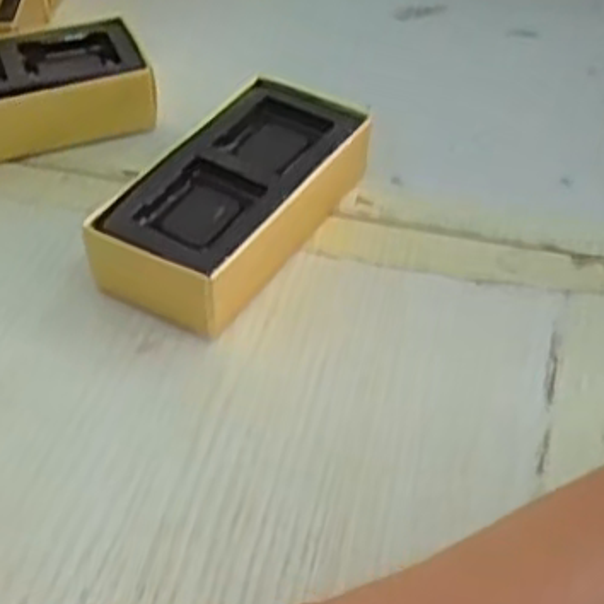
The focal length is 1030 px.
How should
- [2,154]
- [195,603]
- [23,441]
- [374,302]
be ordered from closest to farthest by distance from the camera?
[195,603] < [23,441] < [374,302] < [2,154]

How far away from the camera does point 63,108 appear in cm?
42.5

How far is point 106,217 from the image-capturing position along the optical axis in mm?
368

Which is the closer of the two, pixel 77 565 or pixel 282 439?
pixel 77 565

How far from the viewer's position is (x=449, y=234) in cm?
40.7

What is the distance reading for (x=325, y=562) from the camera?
12.28 inches

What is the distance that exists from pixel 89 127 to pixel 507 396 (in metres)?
0.211

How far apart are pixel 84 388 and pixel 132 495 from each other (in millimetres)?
49

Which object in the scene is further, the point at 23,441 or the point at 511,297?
the point at 511,297

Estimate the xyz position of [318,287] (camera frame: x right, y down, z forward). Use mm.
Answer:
(6, -5, 382)

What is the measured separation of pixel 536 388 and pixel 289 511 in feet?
0.314

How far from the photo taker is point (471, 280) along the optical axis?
39.1cm

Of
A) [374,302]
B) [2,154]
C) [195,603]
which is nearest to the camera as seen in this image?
[195,603]

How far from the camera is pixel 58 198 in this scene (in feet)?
1.386

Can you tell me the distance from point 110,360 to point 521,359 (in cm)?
14.3

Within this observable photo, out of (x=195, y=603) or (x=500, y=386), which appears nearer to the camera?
(x=195, y=603)

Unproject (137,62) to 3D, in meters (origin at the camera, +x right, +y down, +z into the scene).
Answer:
(-0.071, -0.104, 0.438)

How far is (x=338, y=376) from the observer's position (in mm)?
356

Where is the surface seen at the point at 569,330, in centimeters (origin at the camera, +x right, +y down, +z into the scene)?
(9.4, 1.0, 37.1)

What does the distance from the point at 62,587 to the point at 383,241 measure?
0.181 metres

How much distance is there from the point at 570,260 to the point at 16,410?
0.212 metres

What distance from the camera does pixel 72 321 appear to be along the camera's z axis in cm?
37.4

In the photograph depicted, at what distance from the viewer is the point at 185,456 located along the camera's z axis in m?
0.329
